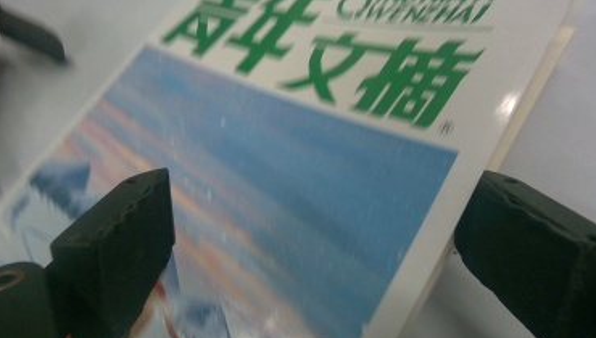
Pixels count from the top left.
1. I want to know how far the spot at [532, 57] is from the camera.
119 millimeters
2. By what amount is the spot at [313, 119] deeper than the spot at [89, 329]?
78 millimeters
3. closer one? the spot at [302, 49] / the spot at [463, 86]
the spot at [463, 86]
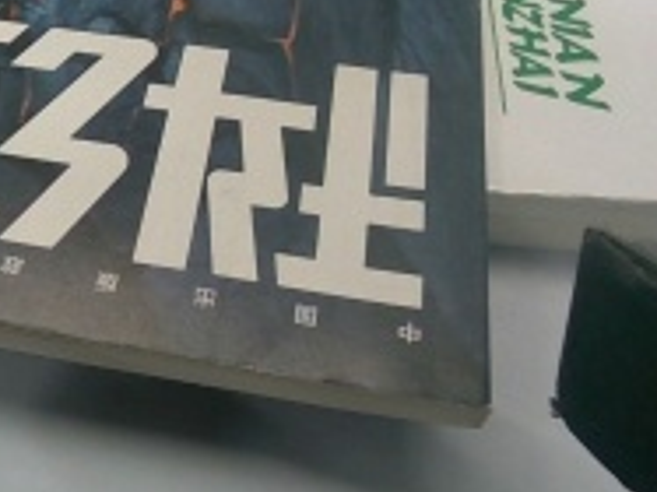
4. I want to know how far the spot at [50, 202] is from the camera.
104 millimeters
5. By what amount is the spot at [539, 391] deeper than the spot at [50, 434]?
20 millimeters
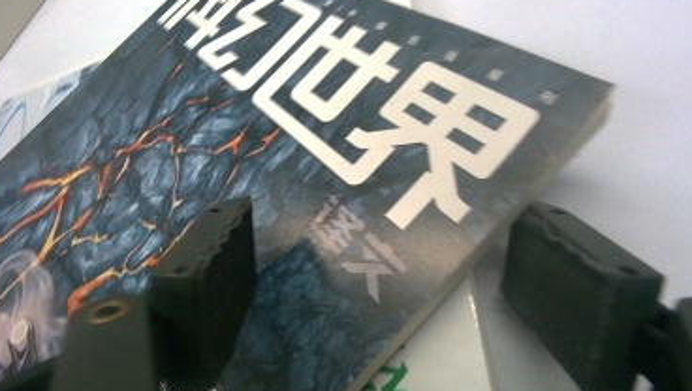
6. I want to know how far the spot at [649, 115] is from the camera.
116 millimeters
7. By what amount is the spot at [138, 220] deeper than the spot at [424, 296]?
48 millimeters
